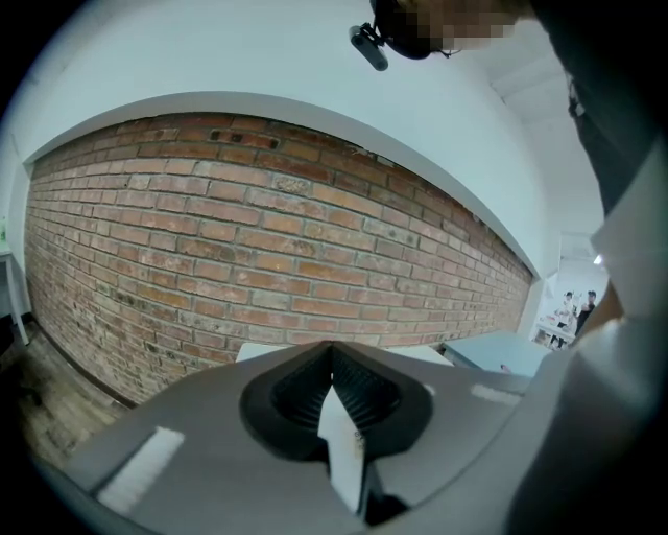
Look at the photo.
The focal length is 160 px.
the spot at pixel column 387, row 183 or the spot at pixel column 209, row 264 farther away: The spot at pixel column 387, row 183.
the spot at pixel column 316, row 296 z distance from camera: 48 centimetres.
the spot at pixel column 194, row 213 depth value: 35 centimetres.
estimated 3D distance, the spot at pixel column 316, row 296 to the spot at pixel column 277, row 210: 28 centimetres.
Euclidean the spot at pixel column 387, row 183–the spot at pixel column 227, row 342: 75 centimetres.
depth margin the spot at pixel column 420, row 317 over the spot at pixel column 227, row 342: 19 centimetres.
